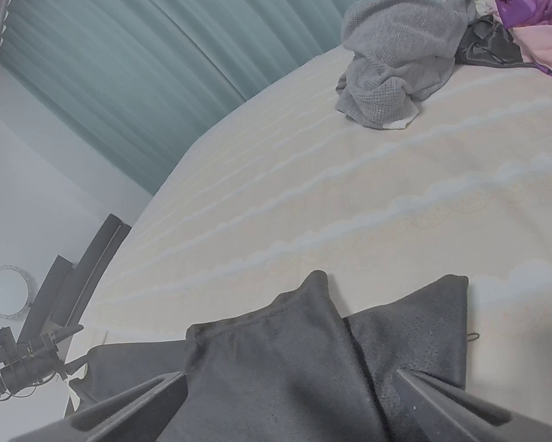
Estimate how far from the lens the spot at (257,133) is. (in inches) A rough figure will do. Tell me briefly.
The camera is 20 inches from the spot at (257,133).
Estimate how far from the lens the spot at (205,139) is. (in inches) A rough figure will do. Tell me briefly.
The camera is 44 inches from the spot at (205,139).
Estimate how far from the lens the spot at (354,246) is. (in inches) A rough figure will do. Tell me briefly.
The camera is 6 inches from the spot at (354,246).
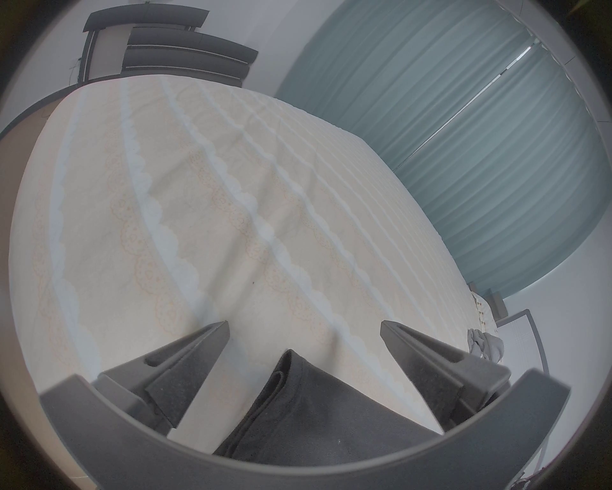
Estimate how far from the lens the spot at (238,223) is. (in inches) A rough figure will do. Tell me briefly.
The camera is 5 inches from the spot at (238,223).
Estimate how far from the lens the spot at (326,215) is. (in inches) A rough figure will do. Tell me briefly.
The camera is 8 inches from the spot at (326,215).
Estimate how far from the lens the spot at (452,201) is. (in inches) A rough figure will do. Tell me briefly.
The camera is 42 inches from the spot at (452,201).
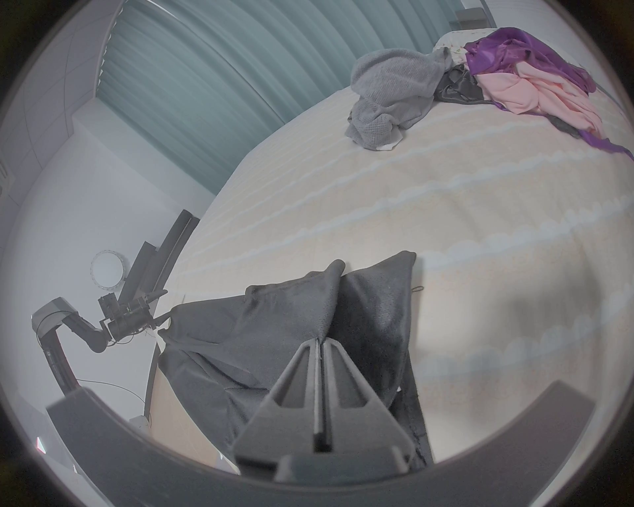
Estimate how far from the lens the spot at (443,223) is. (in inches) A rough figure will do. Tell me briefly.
The camera is 5 inches from the spot at (443,223).
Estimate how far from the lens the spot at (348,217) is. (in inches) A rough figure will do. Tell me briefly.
The camera is 8 inches from the spot at (348,217).
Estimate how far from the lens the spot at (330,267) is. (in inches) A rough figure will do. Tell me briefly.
The camera is 6 inches from the spot at (330,267).
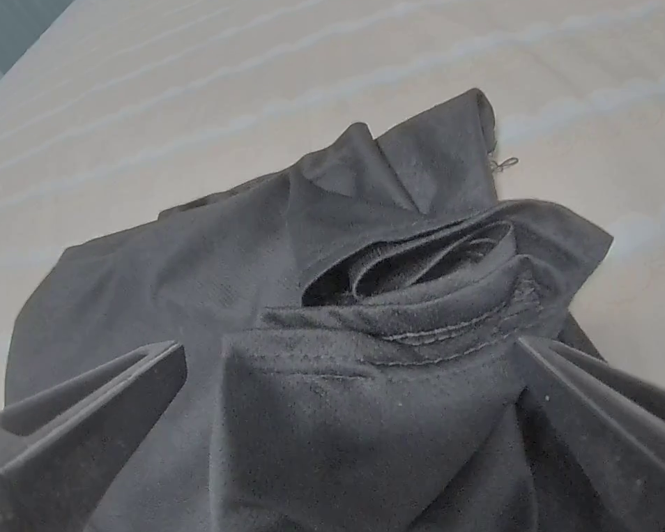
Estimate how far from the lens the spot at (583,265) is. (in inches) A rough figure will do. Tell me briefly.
The camera is 5 inches from the spot at (583,265).
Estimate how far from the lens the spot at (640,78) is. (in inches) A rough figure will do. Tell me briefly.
The camera is 6 inches from the spot at (640,78).
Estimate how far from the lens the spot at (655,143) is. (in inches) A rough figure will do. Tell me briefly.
The camera is 5 inches from the spot at (655,143).
